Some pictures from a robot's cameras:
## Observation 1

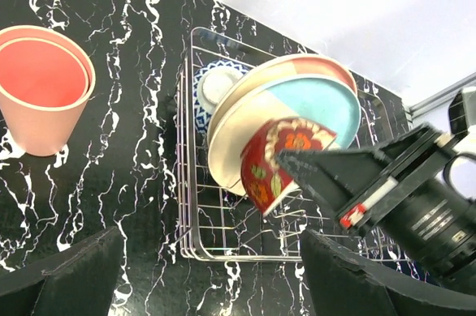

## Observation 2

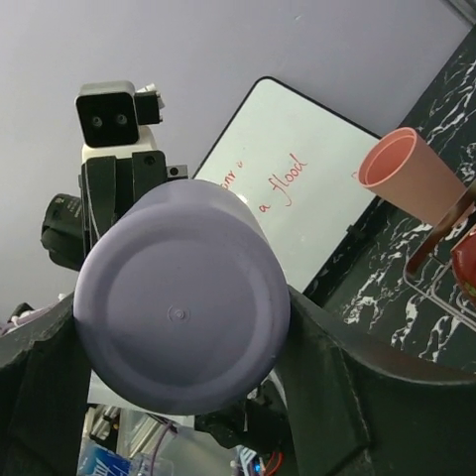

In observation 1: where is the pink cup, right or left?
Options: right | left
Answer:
left
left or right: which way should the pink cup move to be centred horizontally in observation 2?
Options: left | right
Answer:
left
